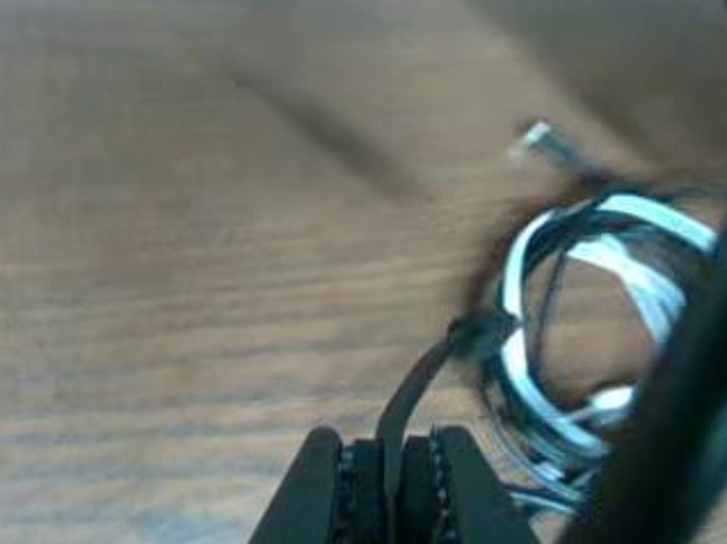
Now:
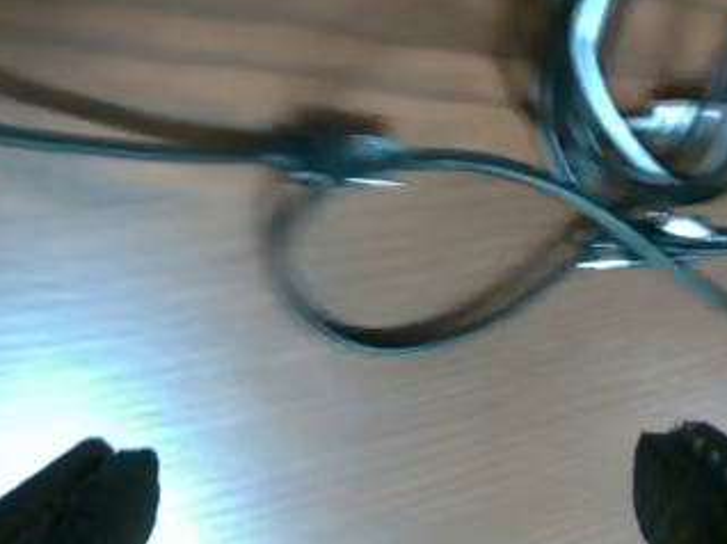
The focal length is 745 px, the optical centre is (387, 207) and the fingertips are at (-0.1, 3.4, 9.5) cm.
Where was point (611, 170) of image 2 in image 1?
[569, 453]
